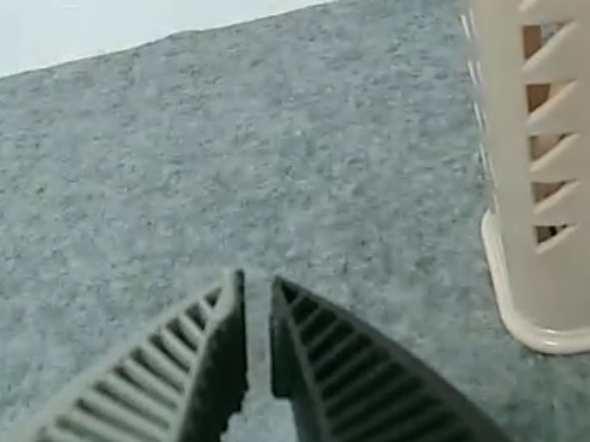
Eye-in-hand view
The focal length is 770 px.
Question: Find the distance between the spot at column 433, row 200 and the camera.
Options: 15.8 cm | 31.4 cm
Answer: 31.4 cm

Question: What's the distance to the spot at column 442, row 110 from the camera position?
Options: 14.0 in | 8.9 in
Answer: 14.0 in

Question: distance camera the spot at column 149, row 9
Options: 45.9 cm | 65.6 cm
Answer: 45.9 cm

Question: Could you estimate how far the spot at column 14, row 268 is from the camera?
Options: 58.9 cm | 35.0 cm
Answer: 35.0 cm

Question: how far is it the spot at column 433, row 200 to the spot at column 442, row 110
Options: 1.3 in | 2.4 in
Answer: 2.4 in

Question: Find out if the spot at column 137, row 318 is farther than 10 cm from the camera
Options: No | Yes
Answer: Yes

